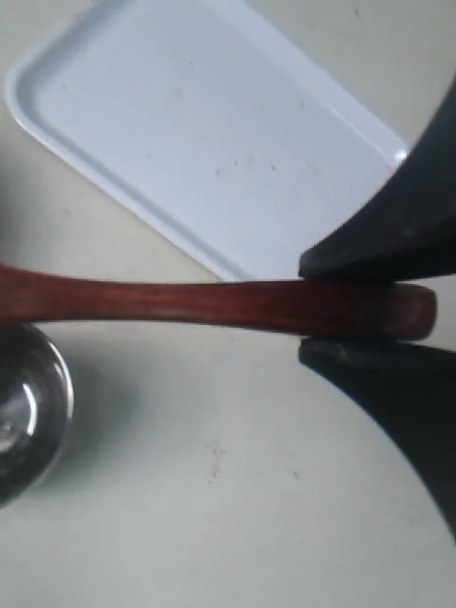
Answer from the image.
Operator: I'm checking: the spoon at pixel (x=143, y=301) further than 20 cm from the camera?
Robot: nope
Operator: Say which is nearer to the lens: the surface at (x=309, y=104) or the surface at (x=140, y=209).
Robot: surface at (x=140, y=209)
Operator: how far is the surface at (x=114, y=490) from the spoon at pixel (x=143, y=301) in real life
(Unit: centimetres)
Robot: 16.7
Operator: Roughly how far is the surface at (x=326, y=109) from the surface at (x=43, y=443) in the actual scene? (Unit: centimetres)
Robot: 30.1
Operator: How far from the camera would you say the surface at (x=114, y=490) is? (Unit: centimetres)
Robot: 23.5
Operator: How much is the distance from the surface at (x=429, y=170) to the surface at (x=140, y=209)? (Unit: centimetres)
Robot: 22.1
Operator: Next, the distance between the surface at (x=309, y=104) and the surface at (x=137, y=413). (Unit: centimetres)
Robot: 25.5
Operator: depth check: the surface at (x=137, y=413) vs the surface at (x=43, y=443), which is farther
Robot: surface at (x=137, y=413)
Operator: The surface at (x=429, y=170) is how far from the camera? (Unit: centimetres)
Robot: 6.6
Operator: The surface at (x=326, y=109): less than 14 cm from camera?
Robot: nope
